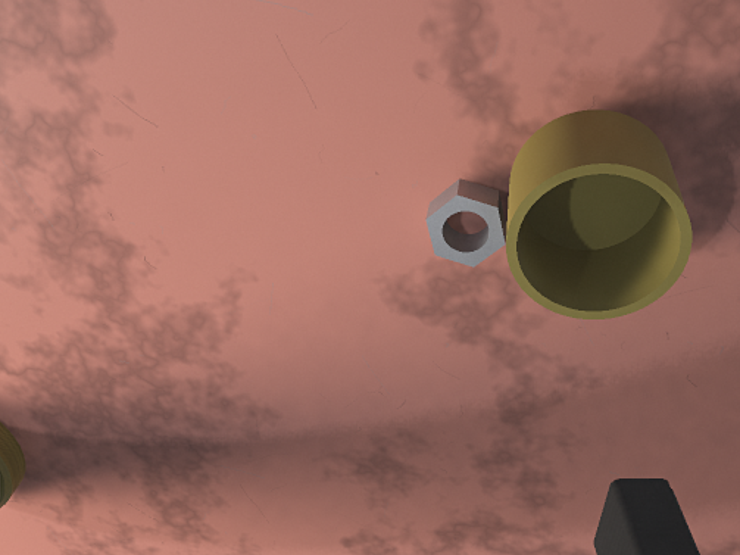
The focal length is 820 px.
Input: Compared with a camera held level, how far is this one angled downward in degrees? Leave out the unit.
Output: 57
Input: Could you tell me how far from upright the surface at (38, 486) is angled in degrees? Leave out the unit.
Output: 90
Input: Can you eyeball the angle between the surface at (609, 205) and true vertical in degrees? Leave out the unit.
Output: 90
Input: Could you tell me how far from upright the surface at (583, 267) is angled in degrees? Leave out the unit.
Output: 0
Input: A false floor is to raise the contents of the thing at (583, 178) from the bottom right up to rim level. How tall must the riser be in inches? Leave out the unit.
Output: 1.9
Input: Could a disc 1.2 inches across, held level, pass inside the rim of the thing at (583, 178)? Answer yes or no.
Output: Yes
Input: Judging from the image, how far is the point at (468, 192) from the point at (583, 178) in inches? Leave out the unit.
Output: 1.9
